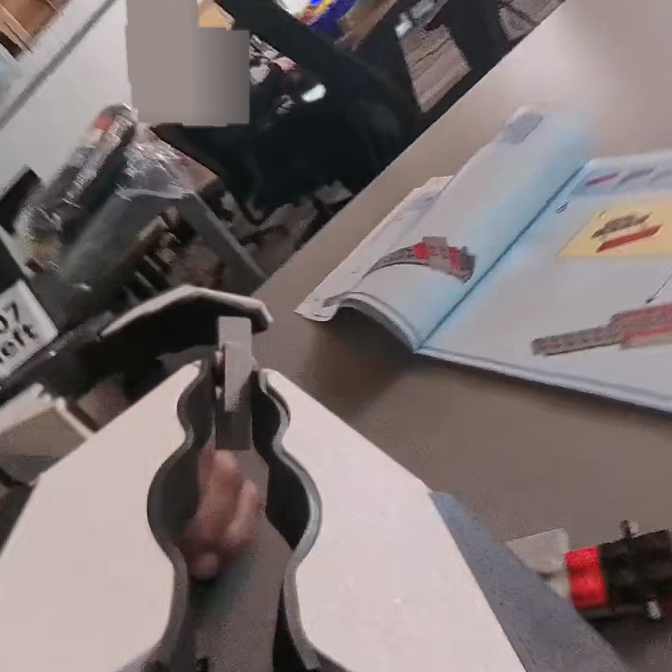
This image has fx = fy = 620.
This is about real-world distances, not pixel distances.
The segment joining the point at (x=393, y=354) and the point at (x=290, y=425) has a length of 0.217 metres.
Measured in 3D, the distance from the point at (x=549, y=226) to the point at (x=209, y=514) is 0.206 metres.
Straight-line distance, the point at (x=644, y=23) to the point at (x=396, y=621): 0.451 metres.
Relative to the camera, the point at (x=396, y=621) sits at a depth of 0.073 metres.
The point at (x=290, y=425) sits 0.112 metres from the camera.
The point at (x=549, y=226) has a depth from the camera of 0.319 metres.
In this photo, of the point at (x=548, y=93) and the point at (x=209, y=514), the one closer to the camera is the point at (x=209, y=514).
